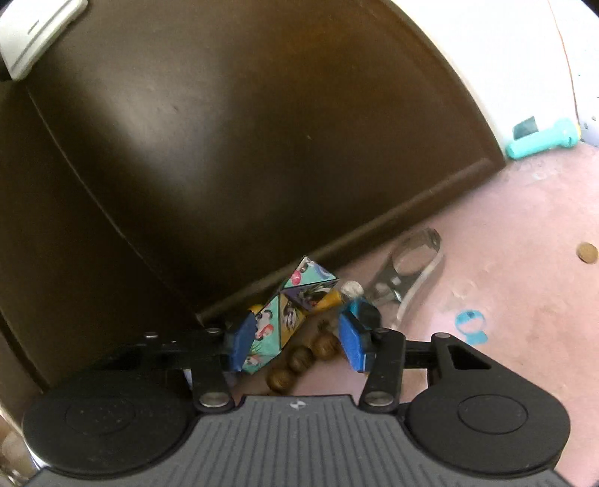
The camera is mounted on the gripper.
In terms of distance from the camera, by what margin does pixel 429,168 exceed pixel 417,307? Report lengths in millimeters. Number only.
32
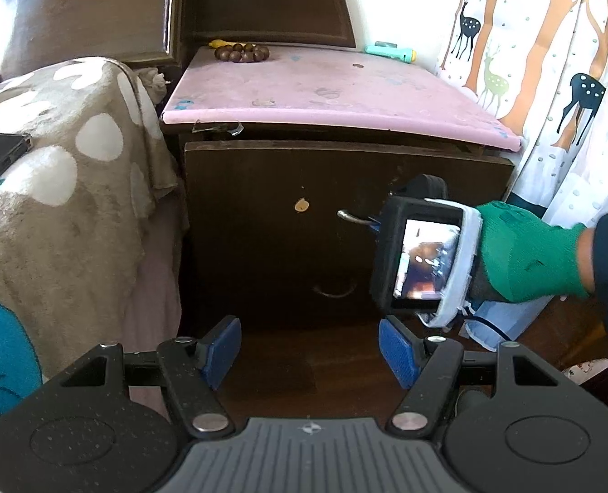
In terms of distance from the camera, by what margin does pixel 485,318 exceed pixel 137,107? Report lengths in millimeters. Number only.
220
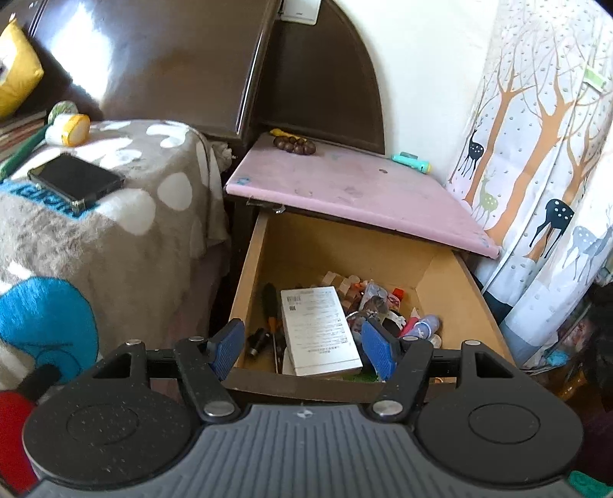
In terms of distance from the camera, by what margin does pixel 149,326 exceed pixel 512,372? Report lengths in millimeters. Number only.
203
